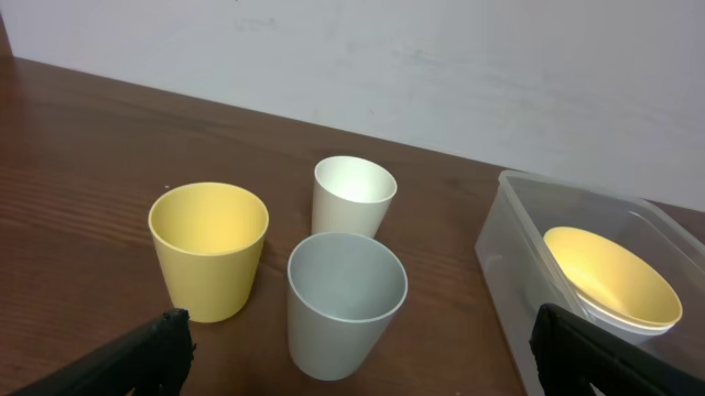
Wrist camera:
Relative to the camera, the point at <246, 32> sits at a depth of 51.8 cm.
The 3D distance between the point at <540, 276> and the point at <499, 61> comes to 37.5 cm.
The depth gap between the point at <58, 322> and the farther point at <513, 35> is 26.3 cm.
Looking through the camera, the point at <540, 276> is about 26.6 cm away.
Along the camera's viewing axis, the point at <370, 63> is 53.4 cm out.
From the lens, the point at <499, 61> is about 52.4 cm away.
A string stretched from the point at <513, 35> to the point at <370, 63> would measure 20.6 cm.
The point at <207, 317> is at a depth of 25.8 cm.
